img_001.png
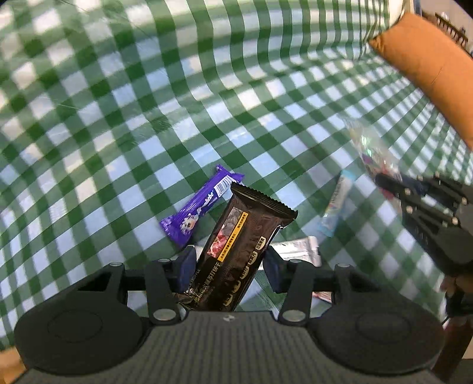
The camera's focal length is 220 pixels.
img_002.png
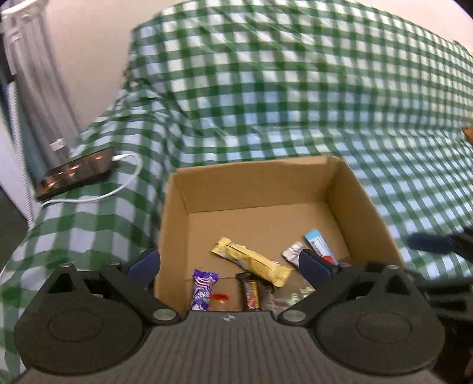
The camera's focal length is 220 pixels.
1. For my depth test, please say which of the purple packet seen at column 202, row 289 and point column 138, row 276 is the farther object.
The purple packet seen at column 202, row 289
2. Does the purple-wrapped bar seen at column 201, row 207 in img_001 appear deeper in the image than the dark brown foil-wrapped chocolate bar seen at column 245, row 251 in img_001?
Yes
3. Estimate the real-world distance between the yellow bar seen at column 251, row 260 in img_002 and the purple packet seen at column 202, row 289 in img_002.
About 8.6 cm
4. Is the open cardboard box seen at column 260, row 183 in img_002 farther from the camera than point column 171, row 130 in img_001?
Yes
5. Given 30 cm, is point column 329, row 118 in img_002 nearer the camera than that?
No
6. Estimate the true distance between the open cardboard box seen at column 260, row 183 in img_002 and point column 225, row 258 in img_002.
About 14.0 cm
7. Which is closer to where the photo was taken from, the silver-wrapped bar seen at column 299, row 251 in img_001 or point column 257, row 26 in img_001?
The silver-wrapped bar seen at column 299, row 251 in img_001
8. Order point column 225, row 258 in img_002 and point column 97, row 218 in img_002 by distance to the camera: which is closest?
Point column 97, row 218 in img_002
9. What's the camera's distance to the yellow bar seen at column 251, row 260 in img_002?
About 31.9 cm
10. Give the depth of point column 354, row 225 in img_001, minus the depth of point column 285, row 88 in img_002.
-27.1 cm
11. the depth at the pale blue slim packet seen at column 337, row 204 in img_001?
About 28.3 cm
